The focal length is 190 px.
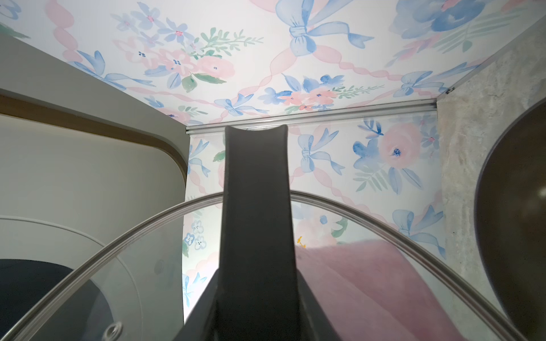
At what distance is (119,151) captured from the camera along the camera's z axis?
116.2 centimetres

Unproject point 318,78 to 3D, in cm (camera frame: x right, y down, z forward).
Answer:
(15.4, -23.2, 51.1)

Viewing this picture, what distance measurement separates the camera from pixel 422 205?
0.628m

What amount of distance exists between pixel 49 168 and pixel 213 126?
765mm

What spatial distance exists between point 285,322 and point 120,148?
1.408 metres

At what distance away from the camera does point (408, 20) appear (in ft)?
1.097

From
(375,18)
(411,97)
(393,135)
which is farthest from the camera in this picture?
(393,135)

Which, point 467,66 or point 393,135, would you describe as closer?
point 467,66

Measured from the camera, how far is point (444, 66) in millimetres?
454

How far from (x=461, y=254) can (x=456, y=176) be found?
7.44 inches

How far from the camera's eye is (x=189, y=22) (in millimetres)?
350

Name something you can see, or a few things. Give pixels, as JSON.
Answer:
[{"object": "cloth", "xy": [369, 280]}]

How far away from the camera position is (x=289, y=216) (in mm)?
90

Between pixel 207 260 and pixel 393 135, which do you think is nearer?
pixel 393 135

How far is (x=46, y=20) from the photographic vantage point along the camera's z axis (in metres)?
0.349

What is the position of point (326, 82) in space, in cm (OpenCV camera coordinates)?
(18.2, -22.9, 53.0)

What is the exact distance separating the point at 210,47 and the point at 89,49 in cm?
27.2

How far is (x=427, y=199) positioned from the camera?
2.049 ft
